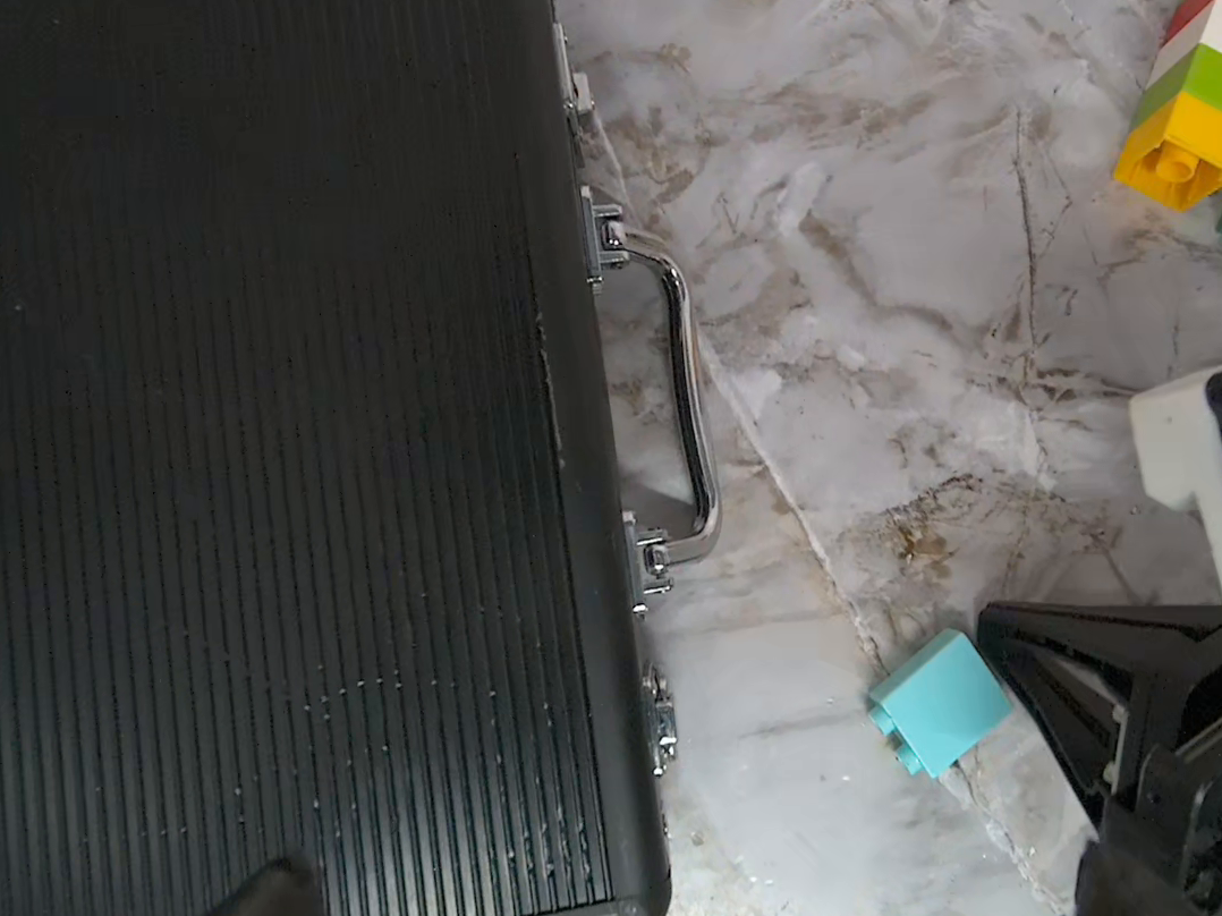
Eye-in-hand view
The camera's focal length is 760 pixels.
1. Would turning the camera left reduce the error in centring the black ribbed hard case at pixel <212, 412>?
Yes
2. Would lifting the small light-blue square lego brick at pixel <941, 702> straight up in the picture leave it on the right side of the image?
Yes
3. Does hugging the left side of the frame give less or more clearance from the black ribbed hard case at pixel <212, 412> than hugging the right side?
Less
